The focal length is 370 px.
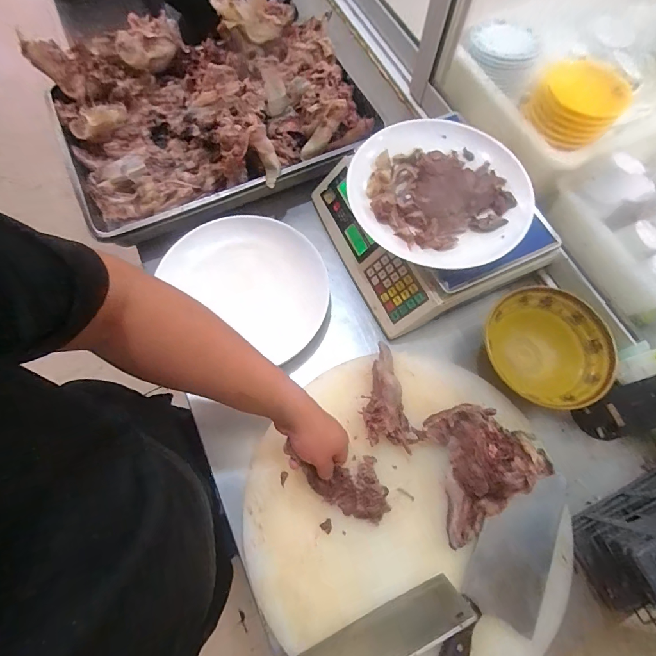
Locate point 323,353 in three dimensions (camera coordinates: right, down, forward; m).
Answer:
(-0.007, 0.044, 0.630)

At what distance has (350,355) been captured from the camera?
62.0cm

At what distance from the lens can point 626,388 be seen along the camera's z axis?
0.53 meters

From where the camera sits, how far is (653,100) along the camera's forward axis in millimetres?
865

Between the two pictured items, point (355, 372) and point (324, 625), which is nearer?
point (324, 625)

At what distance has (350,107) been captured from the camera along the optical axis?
2.380ft

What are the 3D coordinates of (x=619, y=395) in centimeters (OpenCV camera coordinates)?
(41.6, 9.7, 53.0)

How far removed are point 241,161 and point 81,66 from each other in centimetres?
35.4

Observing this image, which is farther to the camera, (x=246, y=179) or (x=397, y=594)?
(x=246, y=179)

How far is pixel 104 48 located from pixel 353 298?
63.6cm

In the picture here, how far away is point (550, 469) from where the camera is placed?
461 mm

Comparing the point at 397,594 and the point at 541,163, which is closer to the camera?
the point at 397,594

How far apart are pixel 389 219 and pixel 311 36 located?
0.47 m

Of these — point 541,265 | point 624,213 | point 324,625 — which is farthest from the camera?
point 624,213

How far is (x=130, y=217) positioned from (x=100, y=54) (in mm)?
296

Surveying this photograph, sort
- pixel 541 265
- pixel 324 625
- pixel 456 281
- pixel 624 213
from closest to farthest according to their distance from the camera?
pixel 324 625
pixel 456 281
pixel 541 265
pixel 624 213

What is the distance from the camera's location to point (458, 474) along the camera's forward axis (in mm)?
508

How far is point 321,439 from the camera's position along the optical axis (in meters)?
0.44

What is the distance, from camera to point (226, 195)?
0.66 meters

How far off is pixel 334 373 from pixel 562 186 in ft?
1.92

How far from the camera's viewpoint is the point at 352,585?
47.5cm

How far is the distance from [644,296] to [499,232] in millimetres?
343

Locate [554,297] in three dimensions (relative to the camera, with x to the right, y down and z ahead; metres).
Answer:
(0.374, -0.050, 0.613)
